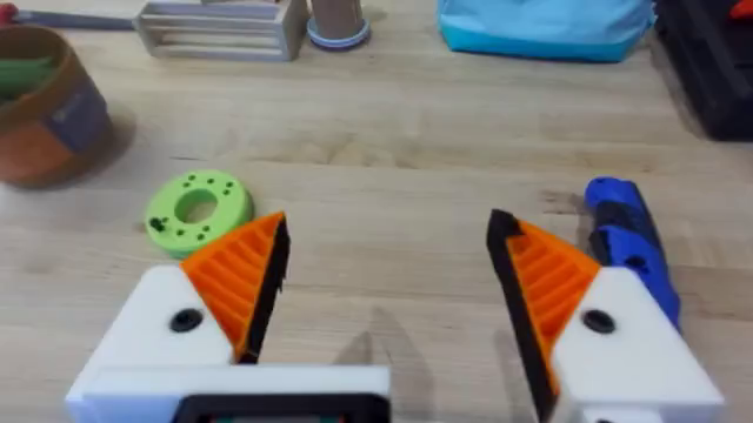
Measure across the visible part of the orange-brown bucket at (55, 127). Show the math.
True span ≈ 14.0 cm
Opposite edges: (55, 33), (55, 181)
Span in the image = 181 − 33 = 148 px
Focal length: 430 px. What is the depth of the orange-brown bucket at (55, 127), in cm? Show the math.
Depth = focal length × true span ÷ span in the image = 430 × 14.0 ÷ 148 = 40.7 cm
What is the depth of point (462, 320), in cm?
33.6
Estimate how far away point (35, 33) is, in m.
0.412
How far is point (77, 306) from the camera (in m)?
0.351
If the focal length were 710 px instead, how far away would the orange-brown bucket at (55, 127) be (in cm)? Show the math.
Depth = focal length × true span ÷ span in the image = 710 × 14.0 ÷ 148 = 67.2 cm
